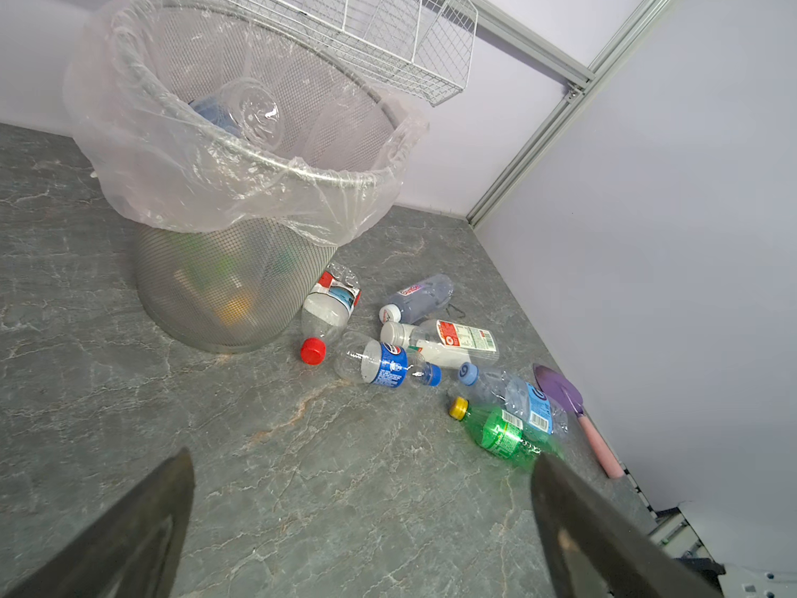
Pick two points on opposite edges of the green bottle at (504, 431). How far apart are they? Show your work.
Actual size ≈ 5.8 cm
Edge pixels: (493, 453), (513, 415)
Apparent size = √((513 - 493)² + (453 - 415)²) = 43 px
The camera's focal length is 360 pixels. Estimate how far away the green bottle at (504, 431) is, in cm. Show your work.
Distance = focal length × actual size / apparent size = 360 × 5.8 / 43 = 48.6 cm
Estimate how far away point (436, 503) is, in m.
0.453
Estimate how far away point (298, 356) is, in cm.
49.4
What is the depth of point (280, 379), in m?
0.461
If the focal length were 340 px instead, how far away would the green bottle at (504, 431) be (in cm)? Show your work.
Distance = focal length × actual size / apparent size = 340 × 5.8 / 43 = 45.9 cm
